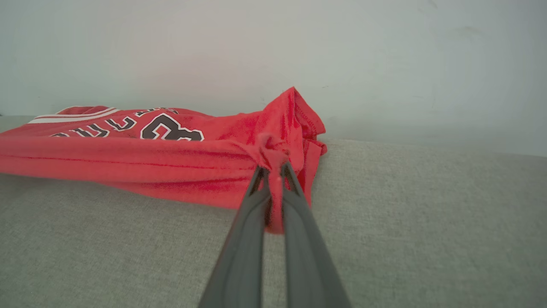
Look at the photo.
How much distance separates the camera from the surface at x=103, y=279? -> About 14.9 cm.
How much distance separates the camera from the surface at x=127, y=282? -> About 14.7 cm.
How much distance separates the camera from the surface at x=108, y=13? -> About 29.5 cm.
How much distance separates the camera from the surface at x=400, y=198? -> About 18.5 cm.
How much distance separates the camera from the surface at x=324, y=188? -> About 19.6 cm.
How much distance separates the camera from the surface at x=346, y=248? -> About 15.6 cm.
